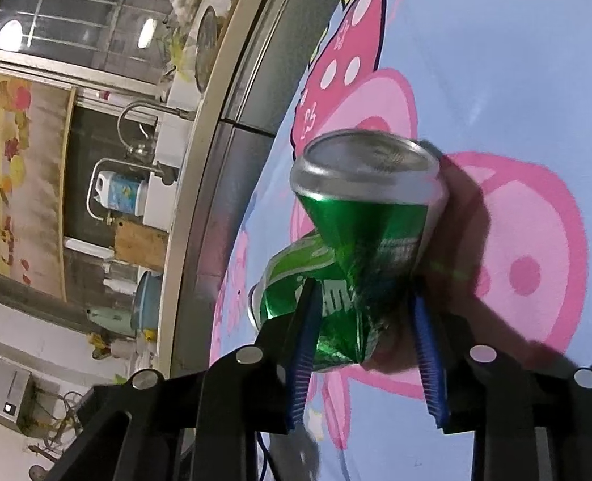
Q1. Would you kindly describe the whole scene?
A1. A black two-fingered gripper is positioned around a crushed green and silver can on a light blue surface printed with pink cartoon shapes. The view is tilted, and a kitchen-like area with a counter, a curved faucet and various containers is visible in the background. A window and a patterned curtain or blind can also be seen behind the counter.

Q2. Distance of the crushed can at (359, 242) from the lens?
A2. The depth is 10.4 cm.

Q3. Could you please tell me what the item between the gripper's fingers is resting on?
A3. The crushed green can is on a light blue surface with a pink cartoon print.

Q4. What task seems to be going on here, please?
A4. Picking up a crushed can.

